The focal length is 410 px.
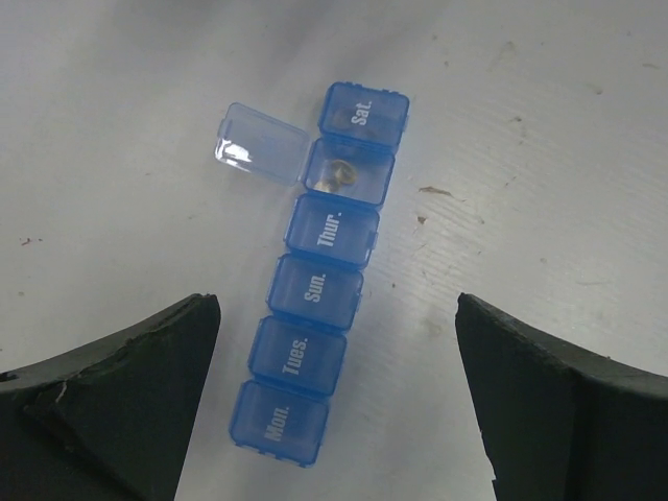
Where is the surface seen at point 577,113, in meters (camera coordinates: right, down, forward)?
(0.123, -0.071, 0.205)

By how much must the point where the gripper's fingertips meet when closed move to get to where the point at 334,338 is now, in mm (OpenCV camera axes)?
(0, 18, 27)

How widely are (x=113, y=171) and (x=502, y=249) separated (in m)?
0.207

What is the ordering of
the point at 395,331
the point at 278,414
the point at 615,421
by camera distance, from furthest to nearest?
1. the point at 395,331
2. the point at 278,414
3. the point at 615,421

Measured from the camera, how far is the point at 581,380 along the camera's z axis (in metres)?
0.073

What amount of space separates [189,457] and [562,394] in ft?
0.578

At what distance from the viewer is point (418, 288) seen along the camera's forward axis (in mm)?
197

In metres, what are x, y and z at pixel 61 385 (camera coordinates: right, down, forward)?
(-0.046, 0.022, 0.068)

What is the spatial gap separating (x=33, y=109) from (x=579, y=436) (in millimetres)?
292

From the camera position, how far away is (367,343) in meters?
0.195

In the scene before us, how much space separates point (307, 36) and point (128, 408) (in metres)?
0.207

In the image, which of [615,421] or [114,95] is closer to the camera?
[615,421]

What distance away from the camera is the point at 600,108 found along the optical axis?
0.204 metres

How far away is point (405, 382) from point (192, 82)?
0.194m

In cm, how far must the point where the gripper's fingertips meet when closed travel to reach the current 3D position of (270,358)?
4.6

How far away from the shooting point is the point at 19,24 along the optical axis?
241 millimetres

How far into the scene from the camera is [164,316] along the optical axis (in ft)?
0.379

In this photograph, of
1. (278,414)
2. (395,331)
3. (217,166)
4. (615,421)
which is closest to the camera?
(615,421)

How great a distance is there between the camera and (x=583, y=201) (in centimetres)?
19.7

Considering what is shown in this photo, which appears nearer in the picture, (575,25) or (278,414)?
(278,414)

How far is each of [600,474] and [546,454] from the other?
0.67 inches

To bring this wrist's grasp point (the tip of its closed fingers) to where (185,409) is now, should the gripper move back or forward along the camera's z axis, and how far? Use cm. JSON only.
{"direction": "back", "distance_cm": 3.0}

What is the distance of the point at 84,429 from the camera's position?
0.240 feet

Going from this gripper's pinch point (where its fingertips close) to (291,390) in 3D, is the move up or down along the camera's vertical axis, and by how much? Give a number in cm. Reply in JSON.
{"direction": "down", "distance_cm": 4.0}

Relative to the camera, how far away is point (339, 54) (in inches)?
8.68

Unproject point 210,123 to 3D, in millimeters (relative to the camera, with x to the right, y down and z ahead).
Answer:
(-67, -71, 220)

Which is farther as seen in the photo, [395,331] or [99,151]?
[99,151]
